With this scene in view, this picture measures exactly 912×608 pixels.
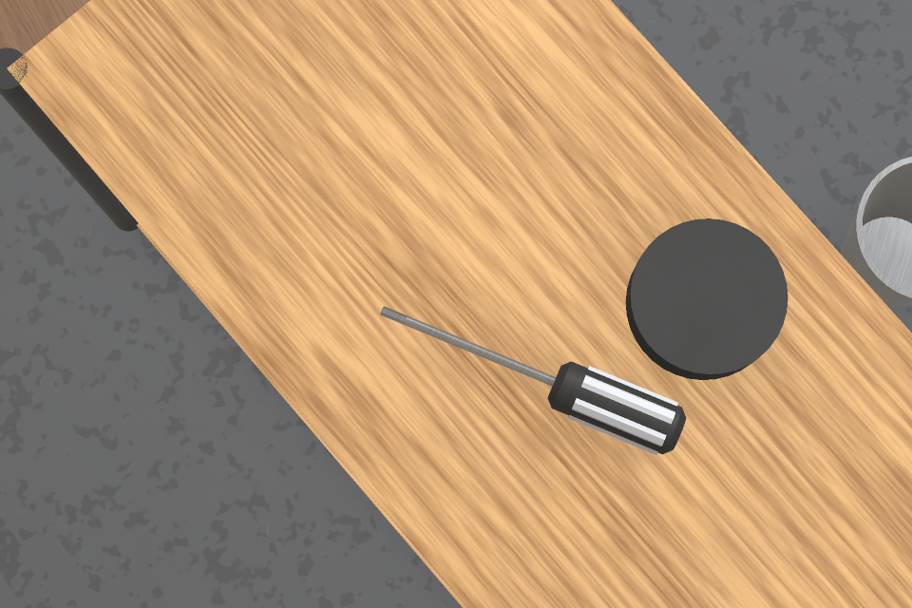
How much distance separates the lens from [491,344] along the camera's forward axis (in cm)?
76.1

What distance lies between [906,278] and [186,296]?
39.5 cm

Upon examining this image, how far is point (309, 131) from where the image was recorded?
0.773 meters

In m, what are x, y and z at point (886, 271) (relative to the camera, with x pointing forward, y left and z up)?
(1.070, -0.236, 0.018)

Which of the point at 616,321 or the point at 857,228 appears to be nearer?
the point at 616,321

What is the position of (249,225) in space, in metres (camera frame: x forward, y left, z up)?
(0.768, 0.081, 0.031)

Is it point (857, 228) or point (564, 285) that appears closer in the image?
point (564, 285)

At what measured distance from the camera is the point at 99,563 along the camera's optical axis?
41.26 inches

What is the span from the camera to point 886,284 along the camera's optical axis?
97.7 centimetres

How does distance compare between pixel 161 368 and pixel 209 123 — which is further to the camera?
pixel 161 368

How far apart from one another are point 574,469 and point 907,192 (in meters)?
0.362

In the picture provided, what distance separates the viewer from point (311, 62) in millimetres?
778

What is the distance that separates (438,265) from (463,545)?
110 mm

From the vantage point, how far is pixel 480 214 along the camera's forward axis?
76.9 centimetres

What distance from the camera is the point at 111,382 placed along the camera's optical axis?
106.3cm

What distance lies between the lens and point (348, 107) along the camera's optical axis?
775 millimetres

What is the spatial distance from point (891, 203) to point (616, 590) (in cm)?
38.7
